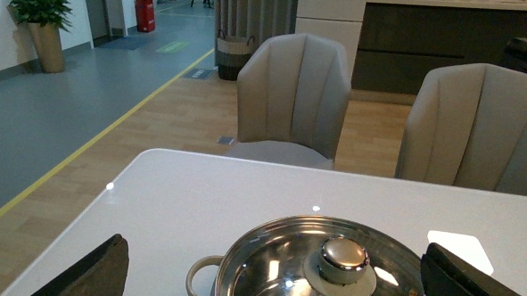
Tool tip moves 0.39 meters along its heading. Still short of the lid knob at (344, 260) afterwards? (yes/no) no
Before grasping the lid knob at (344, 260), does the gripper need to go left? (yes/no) no
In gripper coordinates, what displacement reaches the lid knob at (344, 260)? right by 0.089 meters, then down by 0.169 meters, then forward by 0.174 meters
